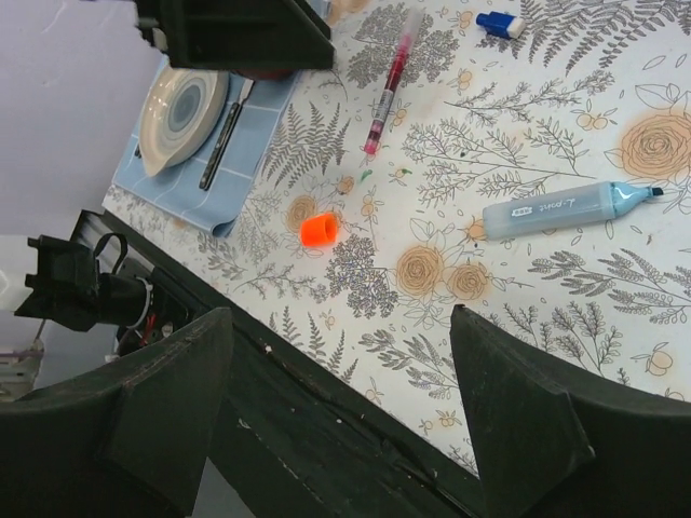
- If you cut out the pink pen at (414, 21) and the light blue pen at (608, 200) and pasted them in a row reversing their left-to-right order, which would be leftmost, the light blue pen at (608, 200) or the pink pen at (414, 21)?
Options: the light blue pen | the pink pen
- the light blue pen
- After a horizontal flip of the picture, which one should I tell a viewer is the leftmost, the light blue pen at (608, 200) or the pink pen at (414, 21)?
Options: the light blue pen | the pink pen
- the light blue pen
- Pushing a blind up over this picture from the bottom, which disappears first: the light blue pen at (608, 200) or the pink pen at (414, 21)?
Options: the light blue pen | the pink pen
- the light blue pen
